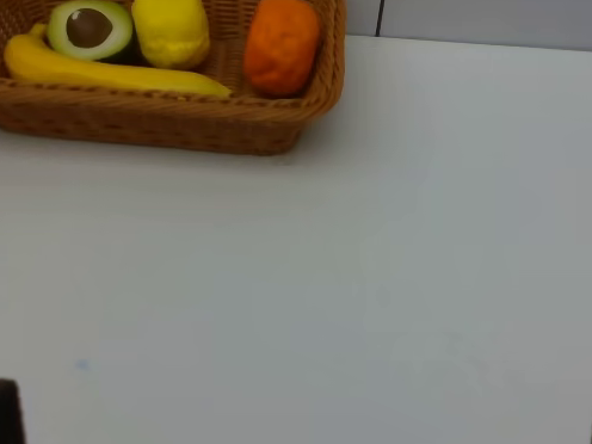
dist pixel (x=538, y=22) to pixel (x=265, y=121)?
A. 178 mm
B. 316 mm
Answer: B
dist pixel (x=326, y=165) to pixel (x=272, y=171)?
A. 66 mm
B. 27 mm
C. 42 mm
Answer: C
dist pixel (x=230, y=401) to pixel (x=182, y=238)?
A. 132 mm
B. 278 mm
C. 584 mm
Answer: A
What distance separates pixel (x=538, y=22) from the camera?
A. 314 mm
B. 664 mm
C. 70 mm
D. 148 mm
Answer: B
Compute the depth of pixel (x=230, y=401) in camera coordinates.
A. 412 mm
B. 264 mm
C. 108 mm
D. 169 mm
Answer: A
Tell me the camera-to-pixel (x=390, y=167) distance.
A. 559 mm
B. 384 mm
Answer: A
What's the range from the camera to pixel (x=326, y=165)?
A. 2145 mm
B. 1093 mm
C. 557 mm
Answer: C
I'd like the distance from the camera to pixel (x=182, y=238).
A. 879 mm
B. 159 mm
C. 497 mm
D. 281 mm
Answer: C
